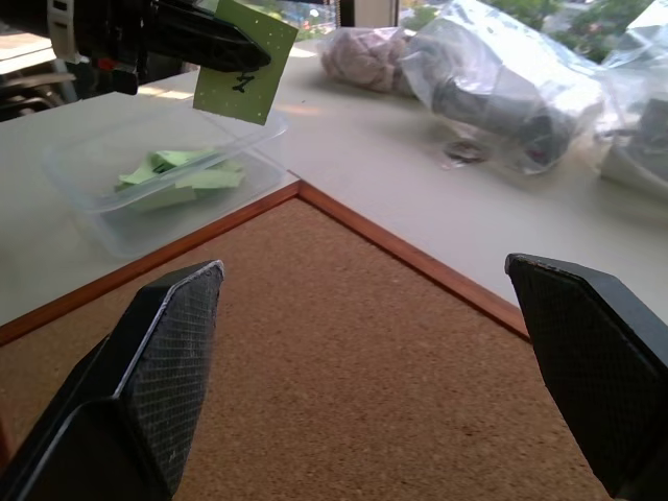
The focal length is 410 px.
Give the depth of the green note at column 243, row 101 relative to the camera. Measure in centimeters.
Looks like 29.8 cm.
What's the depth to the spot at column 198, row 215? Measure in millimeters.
Estimated at 368 mm.
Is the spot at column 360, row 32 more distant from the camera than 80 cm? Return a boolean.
false
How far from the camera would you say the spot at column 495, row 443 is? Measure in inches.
I'd say 8.0 in.
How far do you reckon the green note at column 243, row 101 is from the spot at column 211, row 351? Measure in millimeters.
Best guess: 251 mm.
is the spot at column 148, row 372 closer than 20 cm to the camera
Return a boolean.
true
